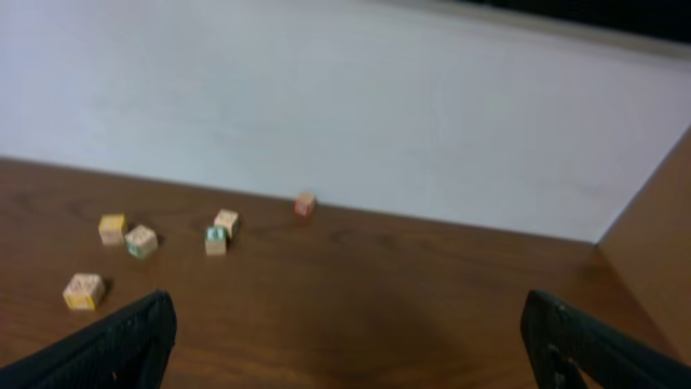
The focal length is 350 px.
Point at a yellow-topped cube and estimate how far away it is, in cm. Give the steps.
Position in the image: (113, 225)
Endpoints: (112, 214), (112, 244)
Apparent size = 244 - 214 = 30 px
True size ~ 4.6 cm
Depth = focal length * true size / apparent size = 350 * 4.6 / 30 = 53.7 cm
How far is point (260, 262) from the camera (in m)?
0.55
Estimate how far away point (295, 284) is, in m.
0.53
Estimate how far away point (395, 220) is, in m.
0.68
